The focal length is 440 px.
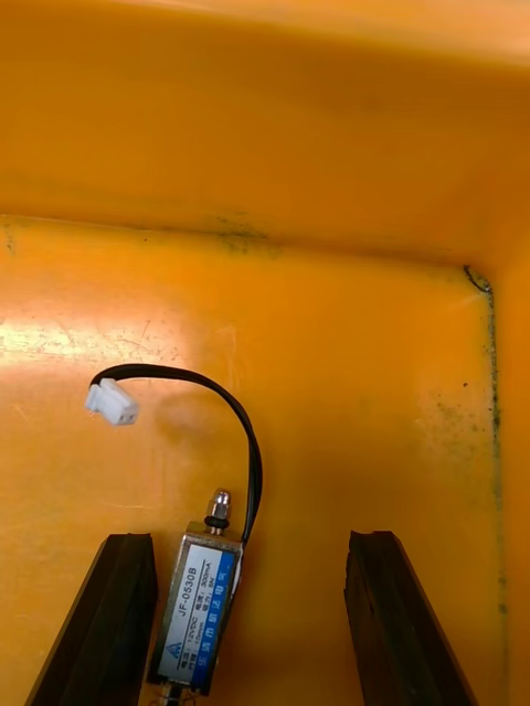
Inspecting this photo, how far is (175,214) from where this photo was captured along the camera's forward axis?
11.7 cm

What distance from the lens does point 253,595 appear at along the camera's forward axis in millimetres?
107

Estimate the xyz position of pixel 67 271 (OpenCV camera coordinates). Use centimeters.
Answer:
(-5.2, -2.0, 12.0)

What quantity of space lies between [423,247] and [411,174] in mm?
34

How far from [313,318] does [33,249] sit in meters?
0.081

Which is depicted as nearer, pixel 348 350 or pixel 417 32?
pixel 417 32

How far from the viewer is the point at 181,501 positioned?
110mm

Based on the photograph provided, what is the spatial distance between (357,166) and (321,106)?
1.9 centimetres

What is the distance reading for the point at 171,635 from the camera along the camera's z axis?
0.293 ft

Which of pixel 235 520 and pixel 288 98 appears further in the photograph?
pixel 235 520

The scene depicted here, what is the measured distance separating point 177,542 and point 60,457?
3.6 cm

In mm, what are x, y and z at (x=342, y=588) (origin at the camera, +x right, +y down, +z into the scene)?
(22, 63, 109)

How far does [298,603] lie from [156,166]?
11.1 cm

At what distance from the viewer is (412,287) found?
0.130 metres

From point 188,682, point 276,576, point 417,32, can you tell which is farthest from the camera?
point 276,576

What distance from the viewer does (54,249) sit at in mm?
121

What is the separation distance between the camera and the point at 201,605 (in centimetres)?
9.1

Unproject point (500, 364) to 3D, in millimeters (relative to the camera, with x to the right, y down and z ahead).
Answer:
(72, 6, 125)

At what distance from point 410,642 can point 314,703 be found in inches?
1.96

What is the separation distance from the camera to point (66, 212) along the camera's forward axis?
0.392 feet

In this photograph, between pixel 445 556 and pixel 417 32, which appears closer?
pixel 417 32

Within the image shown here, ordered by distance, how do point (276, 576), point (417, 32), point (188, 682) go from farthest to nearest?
point (276, 576) → point (188, 682) → point (417, 32)

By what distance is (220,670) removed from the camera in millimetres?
102
